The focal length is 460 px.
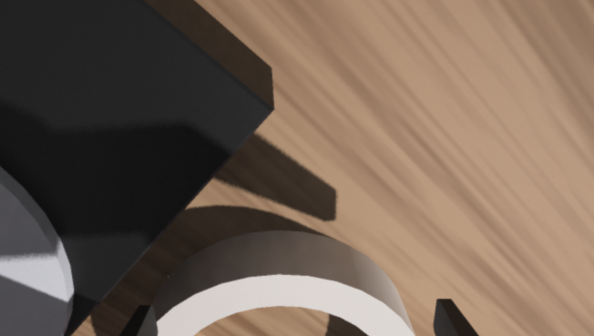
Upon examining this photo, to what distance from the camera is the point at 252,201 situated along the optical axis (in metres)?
0.150

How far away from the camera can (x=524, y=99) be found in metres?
0.142

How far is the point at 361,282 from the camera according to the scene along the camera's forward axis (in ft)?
0.468

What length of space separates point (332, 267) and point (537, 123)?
0.253 feet

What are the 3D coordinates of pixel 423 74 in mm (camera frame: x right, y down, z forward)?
(36, -27, 136)

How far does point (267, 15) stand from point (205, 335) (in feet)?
0.391

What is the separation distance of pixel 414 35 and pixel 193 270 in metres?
0.098

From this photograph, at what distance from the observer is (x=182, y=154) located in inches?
3.90

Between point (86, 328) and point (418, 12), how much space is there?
158 mm

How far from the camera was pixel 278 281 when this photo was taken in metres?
0.135

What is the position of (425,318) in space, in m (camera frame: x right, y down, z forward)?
(0.049, 0.058, 0.177)

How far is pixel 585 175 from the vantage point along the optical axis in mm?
154

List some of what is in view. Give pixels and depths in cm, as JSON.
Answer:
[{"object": "box", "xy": [80, 100], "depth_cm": 9.3}]

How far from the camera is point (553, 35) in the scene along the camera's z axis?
134mm

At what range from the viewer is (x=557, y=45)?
0.444 ft
